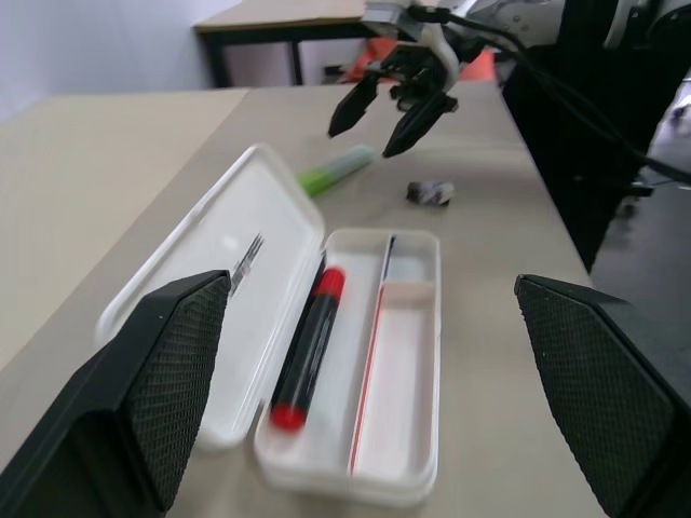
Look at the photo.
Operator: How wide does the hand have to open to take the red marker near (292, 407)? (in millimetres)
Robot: 14 mm
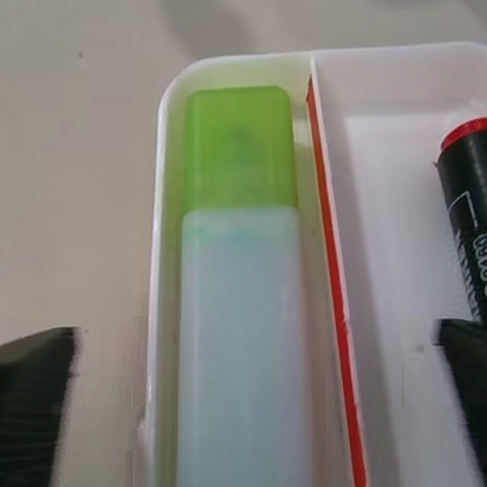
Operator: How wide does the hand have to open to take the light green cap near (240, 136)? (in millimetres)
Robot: 26 mm
